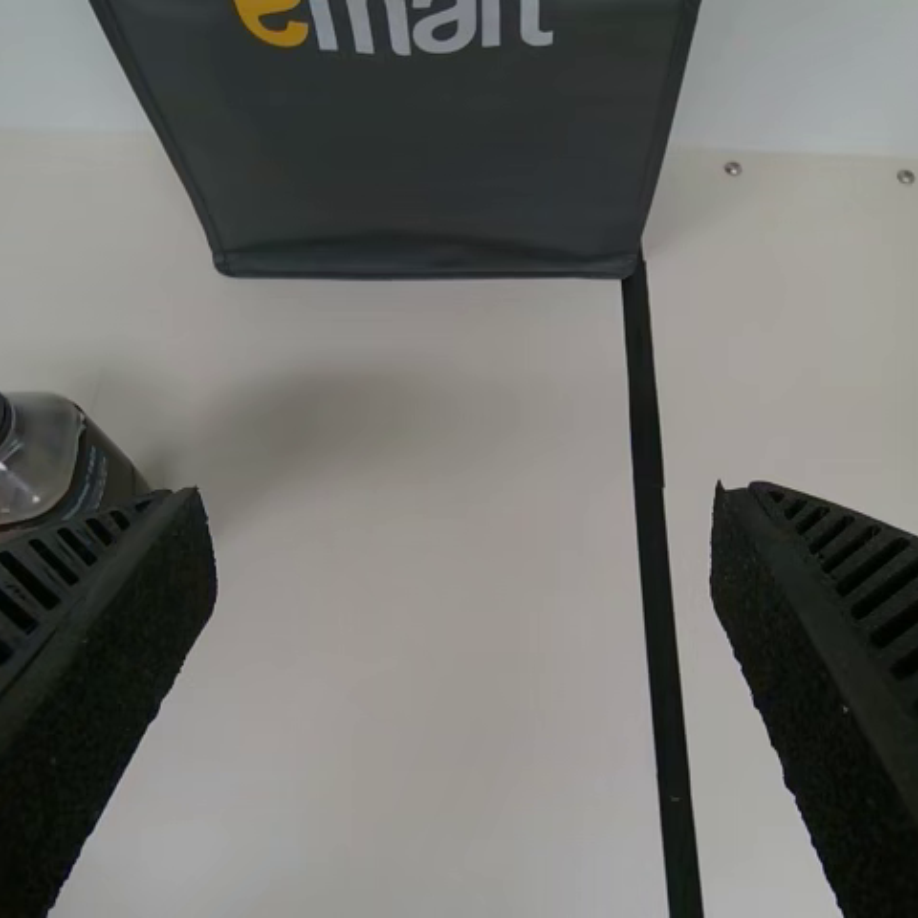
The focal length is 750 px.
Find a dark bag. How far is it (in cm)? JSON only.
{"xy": [350, 138], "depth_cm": 41.5}
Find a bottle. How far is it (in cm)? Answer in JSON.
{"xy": [14, 463], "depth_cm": 31.8}
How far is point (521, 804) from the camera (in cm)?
39.1
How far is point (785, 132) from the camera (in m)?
0.58
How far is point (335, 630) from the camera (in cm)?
42.5
